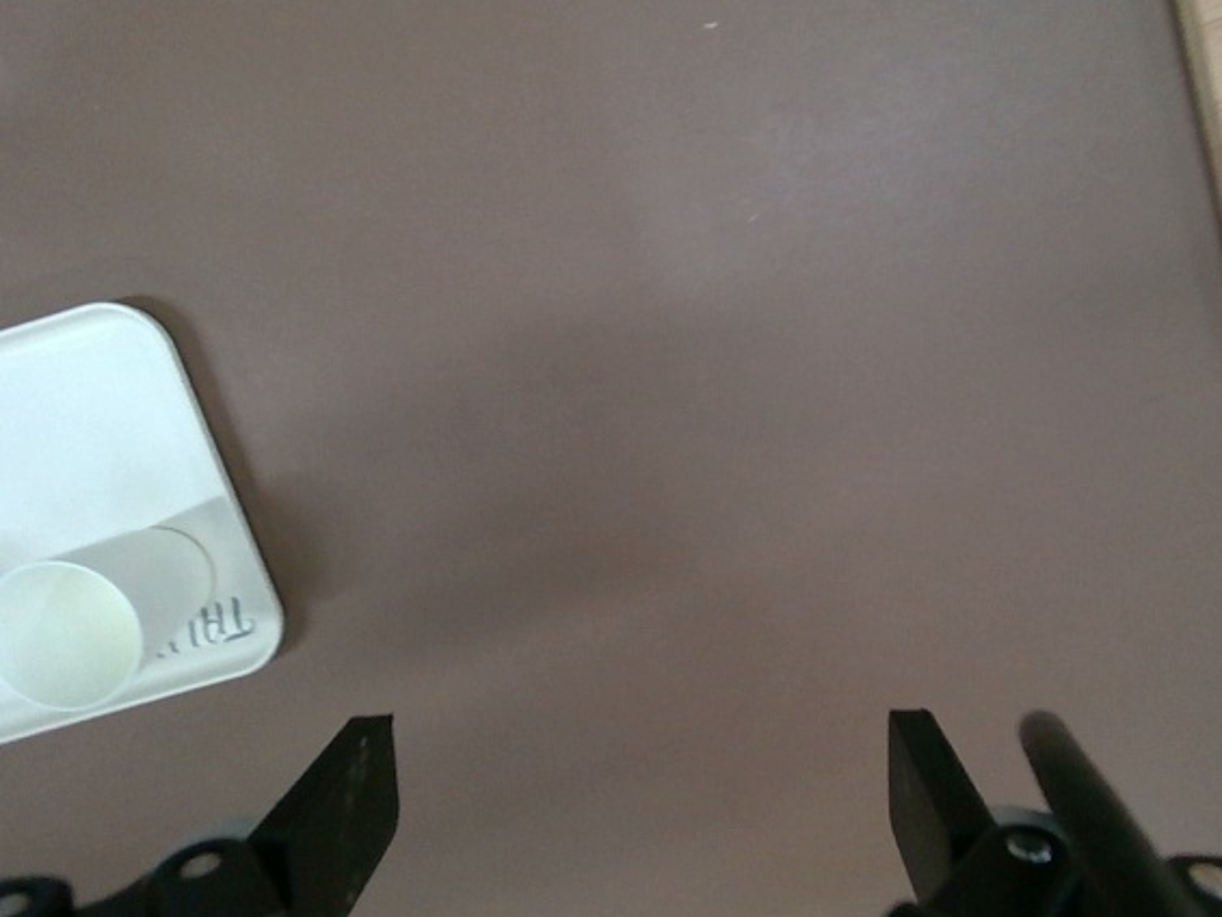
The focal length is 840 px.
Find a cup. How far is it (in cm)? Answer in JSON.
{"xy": [89, 613], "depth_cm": 42.1}
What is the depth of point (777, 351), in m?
0.459
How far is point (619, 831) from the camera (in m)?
0.512
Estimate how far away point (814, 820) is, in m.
0.512
